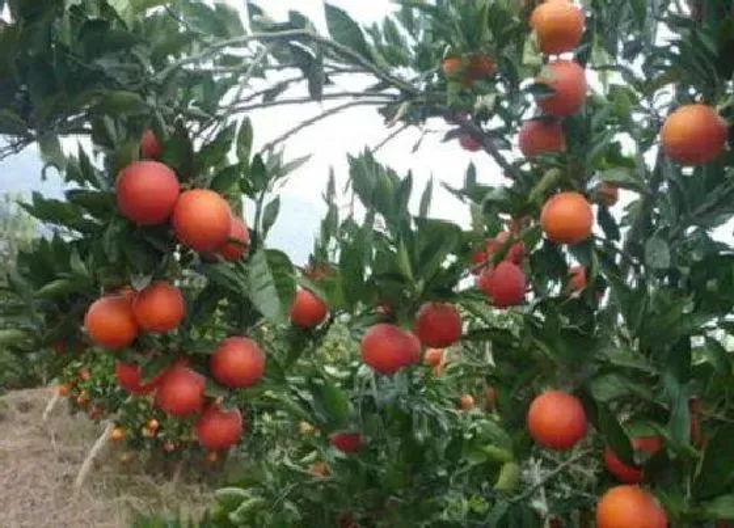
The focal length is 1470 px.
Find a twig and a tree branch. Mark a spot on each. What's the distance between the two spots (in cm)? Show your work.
Twig: at (309, 100), depth ≈ 180.0 cm
Tree branch: at (317, 119), depth ≈ 175.5 cm
Gap in the image plane ≈ 3.0 cm
Depth gap = 180.0 − 175.5 = 4.5 cm
Distance = √(gap in the image plane² + depth gap²) = √(3.0² + 4.5²) = 5.4 cm
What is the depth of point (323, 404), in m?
2.001
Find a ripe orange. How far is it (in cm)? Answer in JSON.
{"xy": [694, 135], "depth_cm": 161.2}
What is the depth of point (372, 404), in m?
2.133
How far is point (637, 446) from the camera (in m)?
1.611
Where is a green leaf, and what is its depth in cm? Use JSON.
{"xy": [271, 283], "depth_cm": 158.1}
